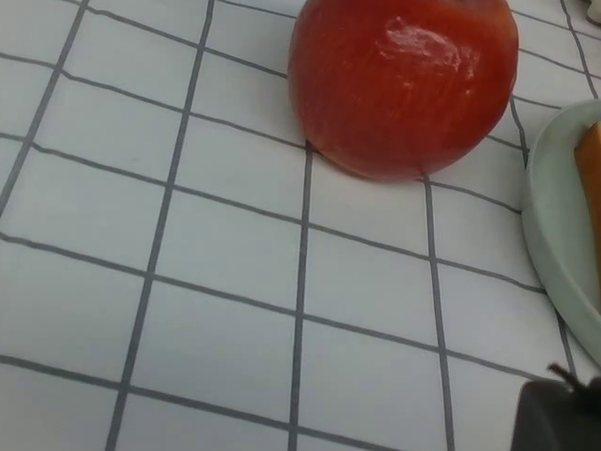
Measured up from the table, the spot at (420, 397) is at 0 cm.
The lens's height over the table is 19 cm.
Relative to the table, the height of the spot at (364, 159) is 2 cm.
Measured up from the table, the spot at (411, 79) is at 5 cm.
